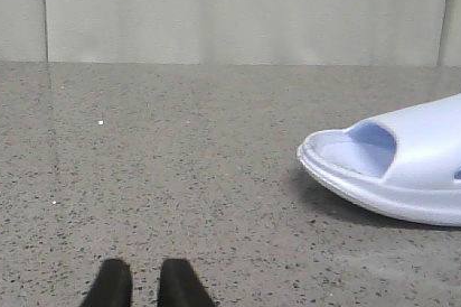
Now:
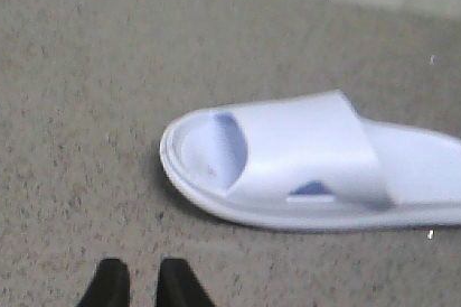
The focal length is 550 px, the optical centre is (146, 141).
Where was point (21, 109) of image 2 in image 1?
[152, 154]
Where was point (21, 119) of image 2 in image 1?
[153, 160]
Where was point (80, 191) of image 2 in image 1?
[220, 206]
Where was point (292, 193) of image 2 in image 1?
[458, 173]
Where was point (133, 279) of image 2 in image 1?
[295, 270]
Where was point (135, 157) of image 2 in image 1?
[272, 181]
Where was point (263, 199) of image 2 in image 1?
[427, 184]
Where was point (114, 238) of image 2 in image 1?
[265, 239]
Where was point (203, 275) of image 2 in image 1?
[375, 265]
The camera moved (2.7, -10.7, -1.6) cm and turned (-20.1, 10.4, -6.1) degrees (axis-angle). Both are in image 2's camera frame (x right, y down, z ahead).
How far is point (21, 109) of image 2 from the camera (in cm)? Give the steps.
In image 1: (152, 154)
Lens distortion: small
With the camera's turn undone = (152, 154) rotated by (20.1, -10.4, 6.1) degrees = (57, -52)
Shift in y = -52 - 109 = -161 px
Pixels from centre = -52 - 141 = -193 px
Depth = (focal length * move down - pixels from centre * move ahead) / shift = (550 * (-10.7) - (-193) * (-1.6)) / (-161) = (-5885 - 308.8) / (-161) = -6193.8 / (-161) = 38.5 cm
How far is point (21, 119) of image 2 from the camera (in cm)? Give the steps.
In image 1: (153, 160)
Lens distortion: small
With the camera's turn undone = (153, 160) rotated by (20.1, -10.4, 6.1) degrees = (58, -45)
Shift in y = -45 - 119 = -164 px
Pixels from centre = -45 - 141 = -186 px
Depth = (focal length * move down - pixels from centre * move ahead) / shift = (550 * (-10.7) - (-186) * (-1.6)) / (-164) = (-5885 - 297.6) / (-164) = -6182.6 / (-164) = 37.7 cm
